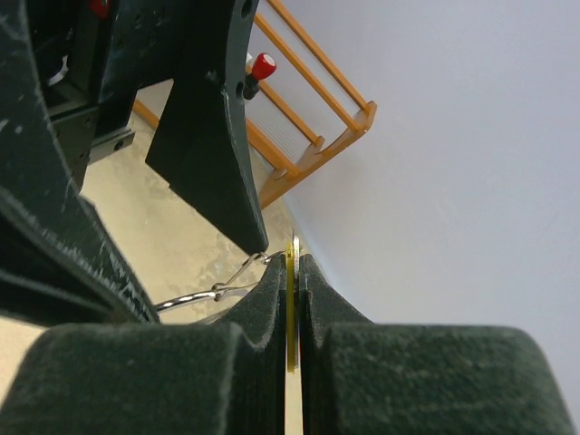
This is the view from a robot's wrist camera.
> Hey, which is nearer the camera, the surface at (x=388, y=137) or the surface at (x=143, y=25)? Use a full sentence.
Depth-wise, of the surface at (x=388, y=137) and the surface at (x=143, y=25), the nearer is the surface at (x=143, y=25).
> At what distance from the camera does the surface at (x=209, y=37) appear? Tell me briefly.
The depth of the surface at (x=209, y=37) is 0.134 m.
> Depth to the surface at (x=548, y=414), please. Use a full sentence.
The distance from the camera to the surface at (x=548, y=414) is 0.029 m.
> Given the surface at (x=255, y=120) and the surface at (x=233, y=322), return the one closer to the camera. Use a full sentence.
Checking the surface at (x=255, y=120) against the surface at (x=233, y=322), the one with less depth is the surface at (x=233, y=322).
